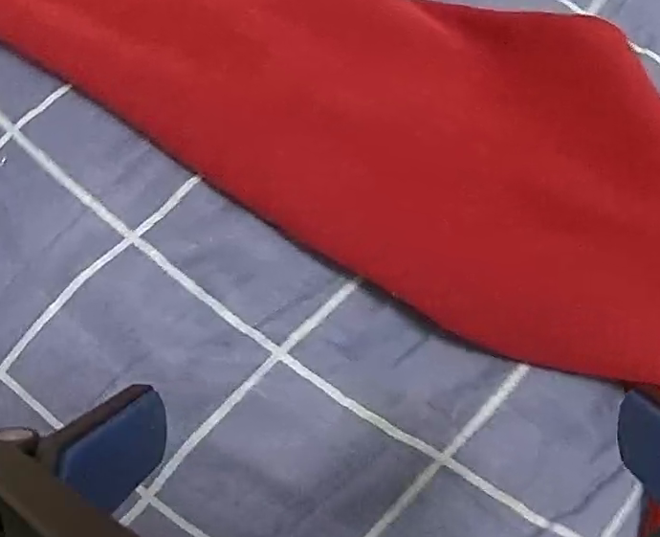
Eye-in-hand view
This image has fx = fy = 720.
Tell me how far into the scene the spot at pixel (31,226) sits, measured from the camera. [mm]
242 mm
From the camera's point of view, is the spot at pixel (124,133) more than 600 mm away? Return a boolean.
false
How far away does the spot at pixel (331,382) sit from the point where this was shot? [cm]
23.8 cm
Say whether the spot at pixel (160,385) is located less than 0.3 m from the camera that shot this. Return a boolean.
true
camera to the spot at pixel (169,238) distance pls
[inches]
9.7 in
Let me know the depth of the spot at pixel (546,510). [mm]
227 mm
